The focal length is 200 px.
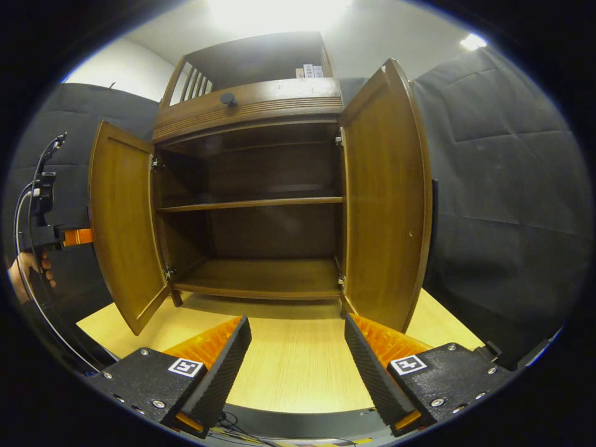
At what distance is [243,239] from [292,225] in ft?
0.637

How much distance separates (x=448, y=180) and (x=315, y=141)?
599mm

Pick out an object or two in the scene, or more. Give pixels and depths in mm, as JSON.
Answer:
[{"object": "light wooden table", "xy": [295, 366], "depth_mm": 327}, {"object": "wooden shoe cabinet", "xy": [252, 105], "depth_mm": 422}]

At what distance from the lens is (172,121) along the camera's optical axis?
1.449 feet

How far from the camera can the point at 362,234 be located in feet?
1.226

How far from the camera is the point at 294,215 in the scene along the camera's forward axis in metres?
0.705

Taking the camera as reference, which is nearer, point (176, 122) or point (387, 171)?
point (387, 171)

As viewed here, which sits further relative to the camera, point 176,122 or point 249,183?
point 249,183

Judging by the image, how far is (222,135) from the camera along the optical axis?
468 mm

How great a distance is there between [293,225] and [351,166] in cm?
36.6

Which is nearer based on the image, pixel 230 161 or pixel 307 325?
pixel 307 325

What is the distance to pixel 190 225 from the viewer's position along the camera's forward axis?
61.1 cm

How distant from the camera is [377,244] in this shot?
12.20 inches

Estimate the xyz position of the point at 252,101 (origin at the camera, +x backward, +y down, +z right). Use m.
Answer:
(-0.422, -0.364, -0.117)

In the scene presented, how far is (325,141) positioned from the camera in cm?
61.0

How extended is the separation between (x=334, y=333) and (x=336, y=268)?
0.246m

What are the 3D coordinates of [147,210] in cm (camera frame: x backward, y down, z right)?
(-42.3, -4.4, -40.4)

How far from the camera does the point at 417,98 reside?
0.763 m
